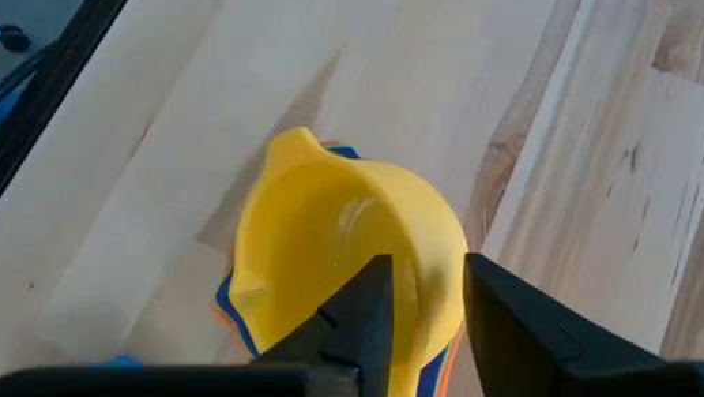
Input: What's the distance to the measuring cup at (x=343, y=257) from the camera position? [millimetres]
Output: Maybe 145 millimetres.
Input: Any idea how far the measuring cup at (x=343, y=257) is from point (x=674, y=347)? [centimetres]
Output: Approximately 15.6 centimetres.
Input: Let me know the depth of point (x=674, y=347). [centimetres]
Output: Roughly 18.1 centimetres from the viewpoint.
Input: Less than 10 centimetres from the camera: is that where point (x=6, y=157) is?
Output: no
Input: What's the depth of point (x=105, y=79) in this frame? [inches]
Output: It's 9.7 inches away.
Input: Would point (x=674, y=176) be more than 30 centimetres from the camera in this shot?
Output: no
